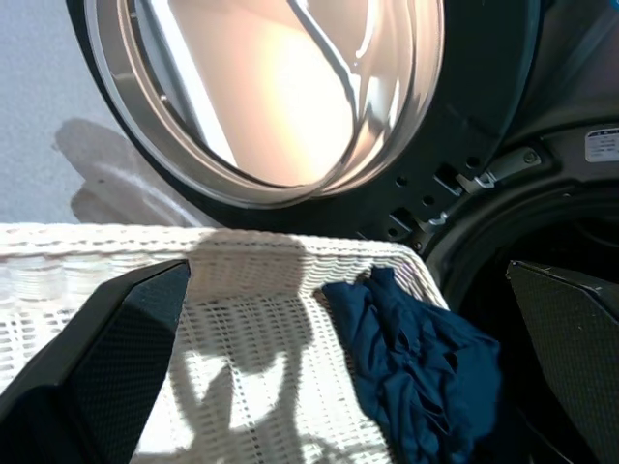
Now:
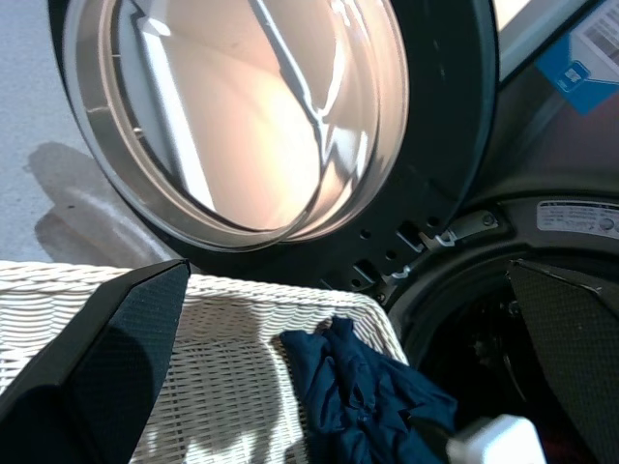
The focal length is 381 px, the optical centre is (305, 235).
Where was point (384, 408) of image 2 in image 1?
[429, 351]
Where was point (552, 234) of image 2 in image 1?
[602, 165]
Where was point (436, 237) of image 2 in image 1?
[475, 179]
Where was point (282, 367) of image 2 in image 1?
[326, 318]
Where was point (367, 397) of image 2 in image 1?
[411, 342]
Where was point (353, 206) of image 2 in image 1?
[388, 153]
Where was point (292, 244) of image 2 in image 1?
[327, 197]
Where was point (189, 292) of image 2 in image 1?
[234, 249]
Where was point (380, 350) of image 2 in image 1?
[420, 298]
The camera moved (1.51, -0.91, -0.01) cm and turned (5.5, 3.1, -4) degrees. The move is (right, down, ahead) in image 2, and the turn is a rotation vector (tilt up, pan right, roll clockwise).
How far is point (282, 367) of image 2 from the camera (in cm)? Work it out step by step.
In image 1: (326, 318)
Lens distortion: small
With the camera's turn undone = (326, 318) rotated by (-5.5, -3.1, 4) degrees = (298, 358)
Parallax in x = 298 - 282 = 16 px
Pixels from centre = 298 - 305 = -7 px
Depth = (focal length × move right - pixels from centre × move ahead) / parallax = (381 × 1.51 - (-7) × (-0.01)) / 16 = (575.31 - 0.07) / 16 = 575.24 / 16 = 36.0 cm
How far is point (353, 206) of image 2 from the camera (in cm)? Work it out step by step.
In image 1: (388, 153)
Lens distortion: small
With the camera's turn undone = (388, 153) rotated by (-5.5, -3.1, 4) degrees = (370, 196)
Parallax in x = 370 - 353 = 17 px
Pixels from centre = 370 - 305 = 65 px
Depth = (focal length × move right - pixels from centre × move ahead) / parallax = (381 × 1.51 - 65 × (-0.01)) / 17 = (575.31 - (-0.65)) / 17 = 575.96 / 17 = 33.9 cm
